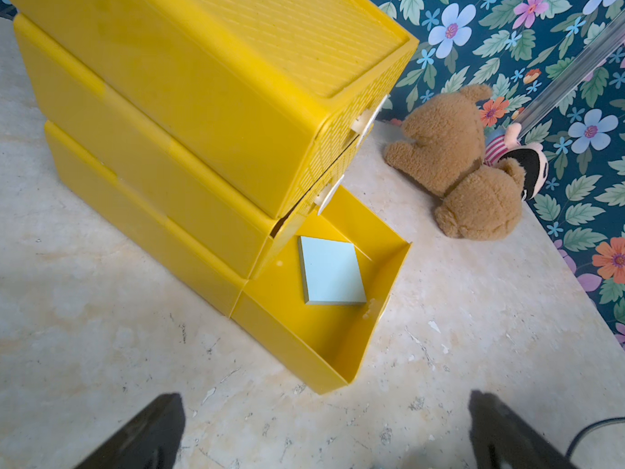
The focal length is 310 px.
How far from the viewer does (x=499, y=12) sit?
21.33 inches

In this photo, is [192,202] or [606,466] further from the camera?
[606,466]

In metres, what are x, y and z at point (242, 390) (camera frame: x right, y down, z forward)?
(-0.060, 0.128, 0.272)

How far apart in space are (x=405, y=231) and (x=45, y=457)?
17.42 inches

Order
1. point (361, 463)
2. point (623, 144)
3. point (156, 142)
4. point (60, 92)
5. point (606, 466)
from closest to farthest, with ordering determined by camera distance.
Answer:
point (156, 142) → point (60, 92) → point (361, 463) → point (606, 466) → point (623, 144)

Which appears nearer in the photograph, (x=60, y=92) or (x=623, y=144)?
(x=60, y=92)

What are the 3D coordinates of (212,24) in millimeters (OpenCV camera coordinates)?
(-46, -90, 144)

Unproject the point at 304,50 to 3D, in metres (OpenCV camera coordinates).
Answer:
(-0.003, -0.093, 0.166)

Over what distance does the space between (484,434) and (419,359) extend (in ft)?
0.98

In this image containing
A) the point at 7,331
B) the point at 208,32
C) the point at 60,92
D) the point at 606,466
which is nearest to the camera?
the point at 208,32

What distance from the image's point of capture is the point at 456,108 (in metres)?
0.46

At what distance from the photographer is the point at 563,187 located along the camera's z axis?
2.289 feet

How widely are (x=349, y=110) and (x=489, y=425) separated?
0.14m

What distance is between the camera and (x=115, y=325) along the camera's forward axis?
0.26 m

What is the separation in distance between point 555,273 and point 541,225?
19.0cm

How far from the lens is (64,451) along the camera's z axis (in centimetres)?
21.5

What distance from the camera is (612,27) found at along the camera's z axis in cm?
59.8

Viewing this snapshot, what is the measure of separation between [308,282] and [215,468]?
0.559ft

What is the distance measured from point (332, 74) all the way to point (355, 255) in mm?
252

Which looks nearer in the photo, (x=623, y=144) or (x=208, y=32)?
(x=208, y=32)

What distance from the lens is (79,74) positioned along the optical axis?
0.636ft

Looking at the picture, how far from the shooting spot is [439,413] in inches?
13.00

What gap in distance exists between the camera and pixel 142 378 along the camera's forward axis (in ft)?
0.82
